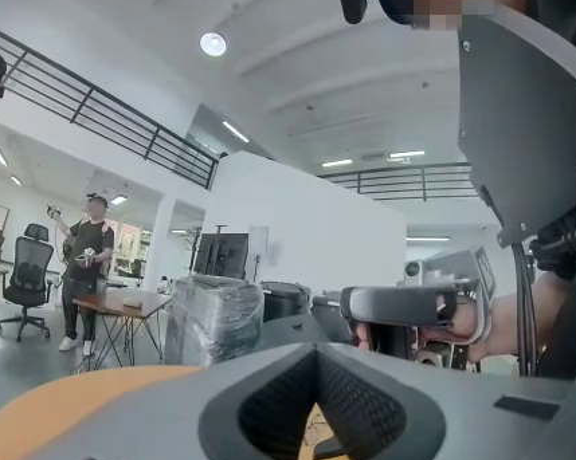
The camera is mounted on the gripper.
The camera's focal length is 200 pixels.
Report the depth value at the surface at (188, 205). Measure in metres.

5.76

distance from camera to the surface at (333, 86), in metres?

5.95

Which is the more faraway one, the surface at (347, 156) or the surface at (204, 197)?

surface at (347, 156)

distance from camera to the surface at (320, 140), in metres?

8.85

I'd like to know which is nearer the camera: the surface at (175, 370) or the surface at (293, 289).

surface at (175, 370)

